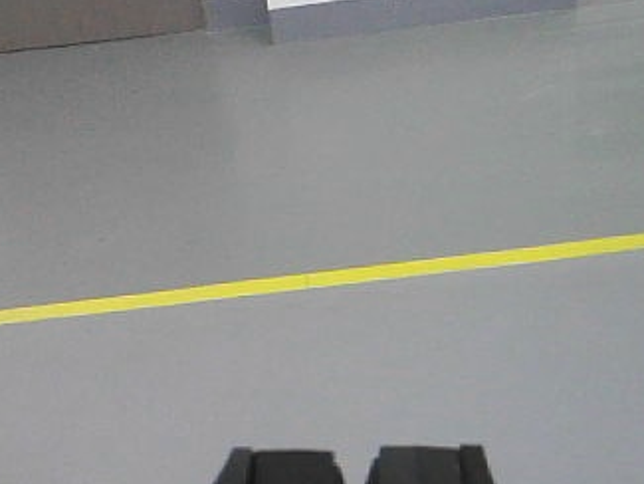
What distance is pixel [446, 86] from the camera at? Approximately 2.58 m.
I'd like to know the distance between pixel [478, 393] and pixel [446, 86]. Approximately 1.27 m.
Between pixel [466, 441] and pixel [454, 241], which is at greater depth? Pixel [454, 241].
Determine whether pixel [478, 393] is located at a distance greater than 2 m from the camera. No.
Could you estimate how far pixel [391, 276] is from the camera? Approximately 1.82 m.
does the camera sit more than 4 m from pixel [280, 72] No.
Tell me how far into the scene pixel [70, 118] sits, measured from the camera. Approximately 2.75 m.
